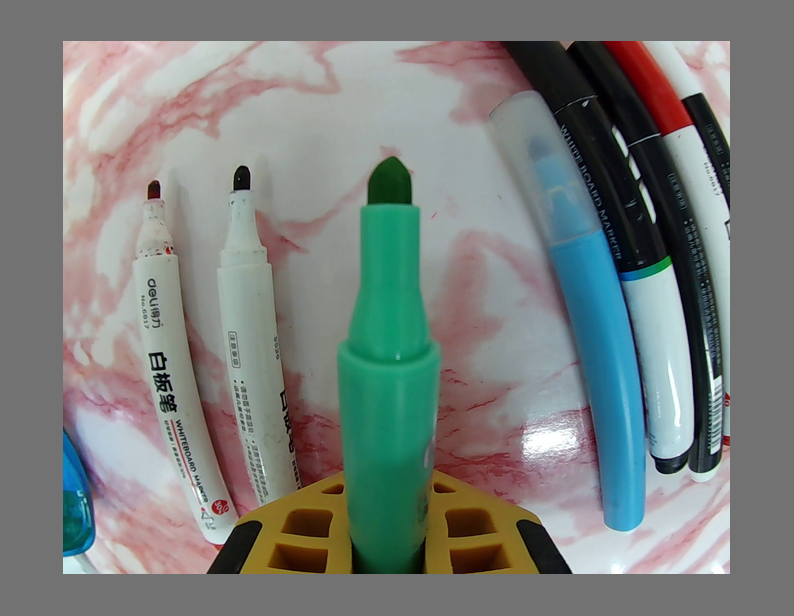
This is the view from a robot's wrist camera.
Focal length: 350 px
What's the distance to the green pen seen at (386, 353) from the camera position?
4.4 cm.

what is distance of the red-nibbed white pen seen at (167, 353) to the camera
8.6 cm.

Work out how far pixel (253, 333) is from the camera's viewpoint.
8.1 cm.

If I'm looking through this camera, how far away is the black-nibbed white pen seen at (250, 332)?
8.1 cm.

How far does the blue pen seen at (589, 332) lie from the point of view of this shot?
7.1 cm.

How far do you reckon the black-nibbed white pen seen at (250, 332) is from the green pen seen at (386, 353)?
5.0 cm.

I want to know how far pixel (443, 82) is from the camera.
7.8 cm.

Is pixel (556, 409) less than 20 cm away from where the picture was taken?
Yes.

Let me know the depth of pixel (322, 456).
9.7 cm.

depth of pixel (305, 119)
8.5 cm.

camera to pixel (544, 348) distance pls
8.4 cm.

